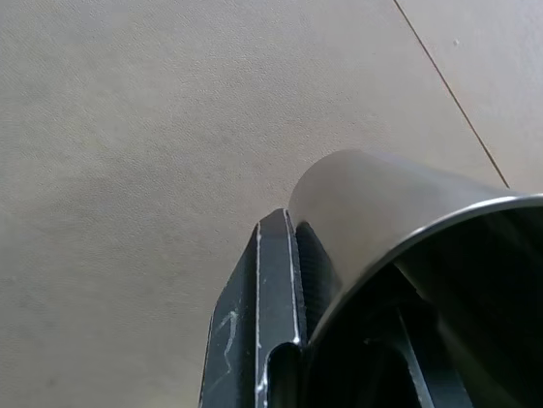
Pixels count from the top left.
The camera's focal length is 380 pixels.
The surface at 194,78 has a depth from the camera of 0.138 m.
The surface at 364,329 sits 0.060 m from the camera.
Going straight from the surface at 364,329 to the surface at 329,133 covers 0.109 m.
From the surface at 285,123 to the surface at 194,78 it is 0.038 m.
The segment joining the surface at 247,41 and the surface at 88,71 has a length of 0.059 m.
